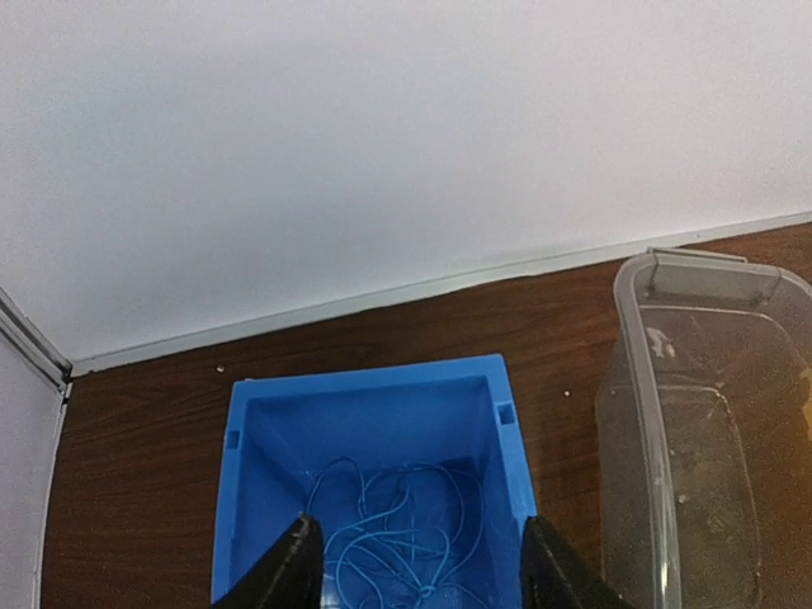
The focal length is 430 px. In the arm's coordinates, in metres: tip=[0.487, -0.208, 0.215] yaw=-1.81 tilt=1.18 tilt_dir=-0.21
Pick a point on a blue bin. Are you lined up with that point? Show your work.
Blue bin: at (433, 419)
Spot straight below the gripper: (436, 603)
Error right in the image ≈ 0.000 m
Error up in the image ≈ 0.102 m
Image right, in the arm's axes = (cos(yaw), sin(yaw)) = (cos(-1.81), sin(-1.81)) = (-0.237, -0.972)
Image up, in the arm's axes = (-sin(yaw), cos(yaw)) = (0.972, -0.237)
Move = error right * image right + error up * image up = 0.000 * (-0.237, -0.972) + 0.102 * (0.972, -0.237) = (0.099, -0.024) m
Goal = tip + move = (0.487, -0.208) + (0.099, -0.024) = (0.586, -0.232) m
Distance to move = sqrt(0.099^2 + (-0.024)^2) = 0.102 m
Lined up (within 0.02 m)? 0.102 >= 0.02, so no
